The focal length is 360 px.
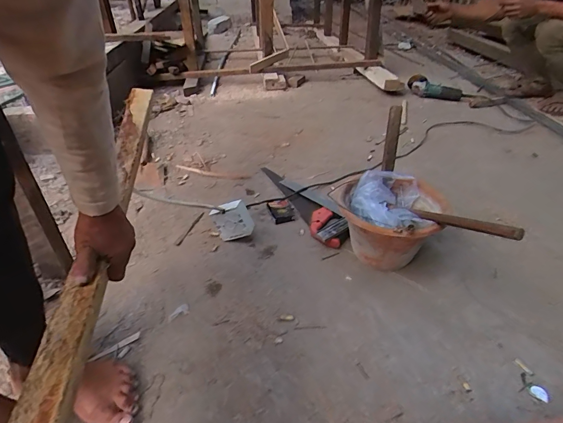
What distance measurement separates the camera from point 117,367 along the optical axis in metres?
0.672

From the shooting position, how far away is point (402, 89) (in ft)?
6.126

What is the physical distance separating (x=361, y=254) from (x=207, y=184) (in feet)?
1.934

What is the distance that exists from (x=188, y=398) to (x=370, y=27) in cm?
192.9

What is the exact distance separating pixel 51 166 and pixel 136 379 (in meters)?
0.940

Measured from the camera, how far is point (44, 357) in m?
0.412

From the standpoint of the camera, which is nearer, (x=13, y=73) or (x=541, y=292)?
(x=13, y=73)

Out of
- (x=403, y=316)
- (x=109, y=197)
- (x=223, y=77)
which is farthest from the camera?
(x=223, y=77)

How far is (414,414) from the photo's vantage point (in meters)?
0.623

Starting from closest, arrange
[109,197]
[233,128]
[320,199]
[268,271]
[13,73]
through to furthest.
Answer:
[13,73] < [109,197] < [268,271] < [320,199] < [233,128]

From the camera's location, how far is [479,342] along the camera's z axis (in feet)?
2.478

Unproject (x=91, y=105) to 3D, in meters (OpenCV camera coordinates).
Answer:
(-0.216, -0.120, 0.412)

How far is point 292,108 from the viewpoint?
6.002 ft

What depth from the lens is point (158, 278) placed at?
888 millimetres

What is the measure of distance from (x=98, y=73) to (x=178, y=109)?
56.77 inches

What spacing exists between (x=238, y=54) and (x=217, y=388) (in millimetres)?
2333

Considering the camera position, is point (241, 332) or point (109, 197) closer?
point (109, 197)

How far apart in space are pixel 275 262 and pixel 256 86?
1373 millimetres

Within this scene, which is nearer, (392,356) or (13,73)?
(13,73)

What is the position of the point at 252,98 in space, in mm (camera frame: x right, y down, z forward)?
(-155, -604, 1935)

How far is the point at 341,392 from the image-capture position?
2.180 ft

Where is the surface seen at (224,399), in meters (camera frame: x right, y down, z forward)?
(-0.103, 0.338, 0.653)

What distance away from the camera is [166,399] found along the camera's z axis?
2.124 ft
